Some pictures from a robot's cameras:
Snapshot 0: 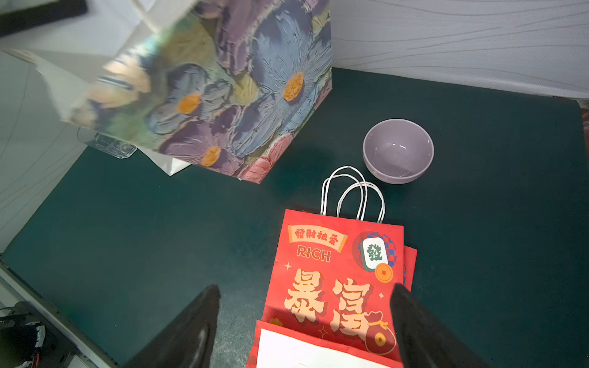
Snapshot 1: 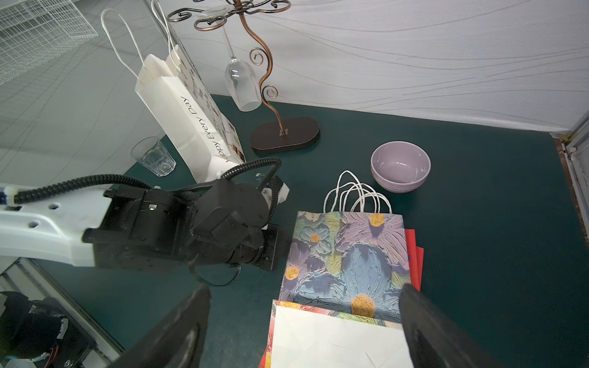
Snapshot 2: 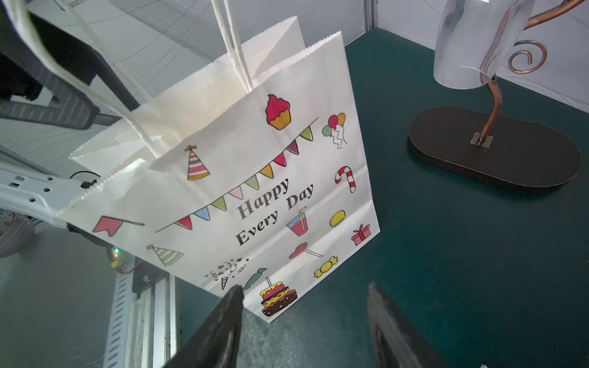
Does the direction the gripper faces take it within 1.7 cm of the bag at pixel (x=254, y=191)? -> nope
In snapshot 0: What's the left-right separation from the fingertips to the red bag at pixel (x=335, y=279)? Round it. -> 5 cm to the right
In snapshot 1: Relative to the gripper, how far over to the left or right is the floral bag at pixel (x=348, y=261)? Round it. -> 8 cm to the right
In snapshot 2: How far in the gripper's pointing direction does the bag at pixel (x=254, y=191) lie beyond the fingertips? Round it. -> around 10 cm
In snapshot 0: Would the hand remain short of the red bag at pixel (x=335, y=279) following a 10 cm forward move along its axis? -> yep
